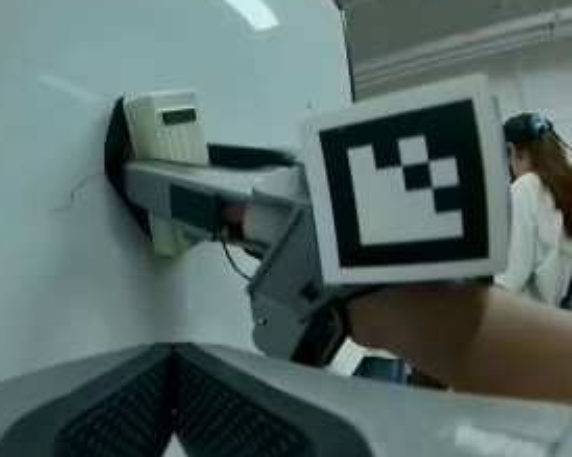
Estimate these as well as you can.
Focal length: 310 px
### What depth does the camera see the surface at (3, 213) at? Reply in plain English.
The surface at (3, 213) sits 11.7cm from the camera.

### Compare the depth of the surface at (143, 232) and the surface at (3, 180). Which is farther? Reply in plain English.
Comparing how far the surface at (143, 232) and the surface at (3, 180) are from the camera, the farther is the surface at (143, 232).

### Depth of the surface at (136, 291) from the viewer? Reply in plain English.
From the lens, the surface at (136, 291) is about 19.7cm away.

### depth of the surface at (111, 435)
Reply in plain English.
From where the picture was taken, the surface at (111, 435) is about 6.6cm away.

